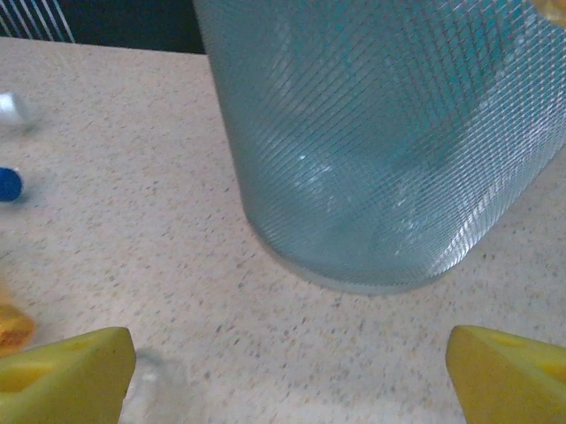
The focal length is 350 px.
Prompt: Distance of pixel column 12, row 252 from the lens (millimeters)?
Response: roughly 288 mm

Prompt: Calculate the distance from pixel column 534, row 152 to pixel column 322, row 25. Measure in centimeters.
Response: roughly 11.1 cm

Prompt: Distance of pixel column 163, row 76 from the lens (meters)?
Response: roughly 0.460 m

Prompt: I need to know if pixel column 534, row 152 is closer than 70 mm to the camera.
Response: nope

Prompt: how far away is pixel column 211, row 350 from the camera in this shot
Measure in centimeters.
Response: roughly 23.6 cm

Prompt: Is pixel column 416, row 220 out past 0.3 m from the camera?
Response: nope

